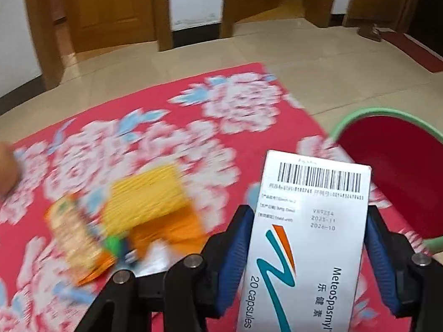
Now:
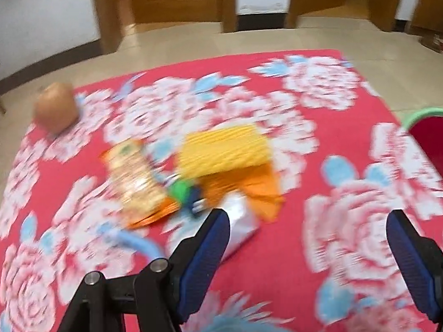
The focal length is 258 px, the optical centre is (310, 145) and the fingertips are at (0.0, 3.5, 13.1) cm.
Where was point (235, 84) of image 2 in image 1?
[156, 119]
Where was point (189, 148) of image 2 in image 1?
[113, 200]
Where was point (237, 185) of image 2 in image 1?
[159, 233]
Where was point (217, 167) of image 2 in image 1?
[136, 219]
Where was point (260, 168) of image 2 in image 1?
[179, 212]
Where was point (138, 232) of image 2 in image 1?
[86, 288]
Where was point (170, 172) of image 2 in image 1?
[103, 225]
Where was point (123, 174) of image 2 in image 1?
[63, 233]
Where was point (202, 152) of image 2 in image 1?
[123, 204]
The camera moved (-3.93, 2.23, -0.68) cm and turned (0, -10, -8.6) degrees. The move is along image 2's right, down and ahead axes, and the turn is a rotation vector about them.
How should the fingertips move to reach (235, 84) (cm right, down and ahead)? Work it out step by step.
Same point in image 1: (156, 119)
Lens distortion: too large to triangulate
Depth ~ 32.6 cm
Right of the camera ~ -10.0 cm
Down from the camera ~ -8.1 cm
Offset = (right, down, depth) - fingertips = (-10.0, -8.1, 32.6) - (0.0, 3.5, 13.1) = (-10.0, -11.6, 19.5) cm
Between the fingers? no
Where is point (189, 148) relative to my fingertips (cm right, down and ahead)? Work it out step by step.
Same point in image 1: (113, 200)
Lens distortion: too large to triangulate
Depth ~ 20.9 cm
Right of the camera ~ -10.6 cm
Down from the camera ~ 0.3 cm
Offset = (right, down, depth) - fingertips = (-10.6, 0.3, 20.9) - (0.0, 3.5, 13.1) = (-10.6, -3.2, 7.8) cm
Between the fingers? no
